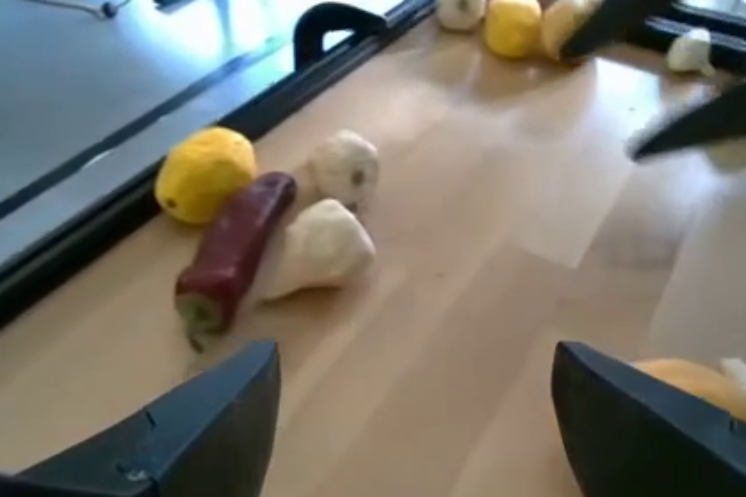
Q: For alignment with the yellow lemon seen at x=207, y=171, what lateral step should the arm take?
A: left 0.103 m
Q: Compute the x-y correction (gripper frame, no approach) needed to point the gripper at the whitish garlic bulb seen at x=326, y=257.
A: left 0.031 m / down 0.042 m
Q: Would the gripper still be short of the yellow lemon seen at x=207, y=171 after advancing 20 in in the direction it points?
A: no
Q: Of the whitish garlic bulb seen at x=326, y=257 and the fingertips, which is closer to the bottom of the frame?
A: the fingertips
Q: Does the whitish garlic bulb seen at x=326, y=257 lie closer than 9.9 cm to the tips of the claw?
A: no
